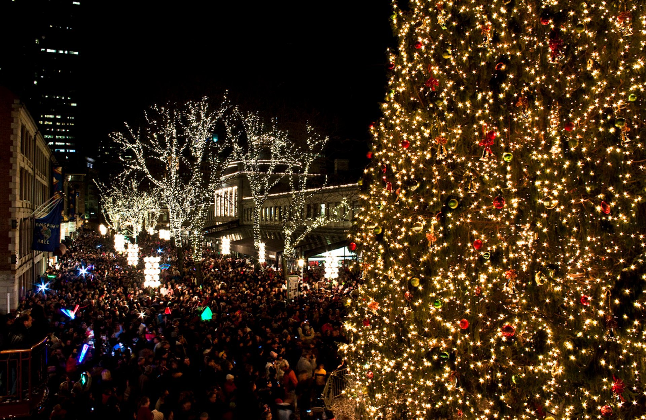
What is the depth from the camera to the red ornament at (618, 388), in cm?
500.4
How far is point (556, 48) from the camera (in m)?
5.551
